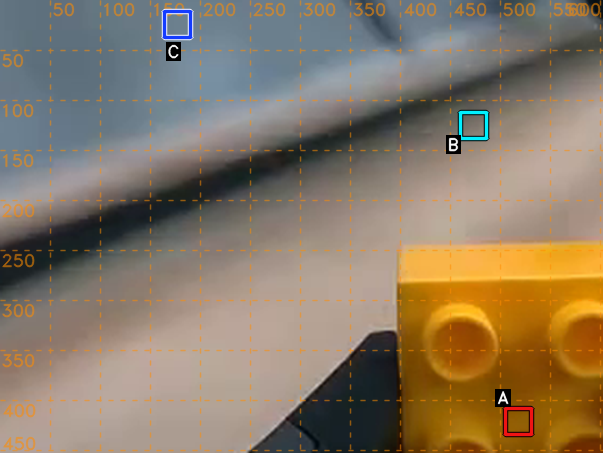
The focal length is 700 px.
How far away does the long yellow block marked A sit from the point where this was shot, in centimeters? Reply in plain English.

8.4 cm from the camera.

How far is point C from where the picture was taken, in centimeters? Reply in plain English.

154.1 cm, roughly.

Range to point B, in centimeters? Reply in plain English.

The camera is 39.2 cm from point B.

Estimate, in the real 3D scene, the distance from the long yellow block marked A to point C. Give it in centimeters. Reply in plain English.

Close to 154.8 cm.

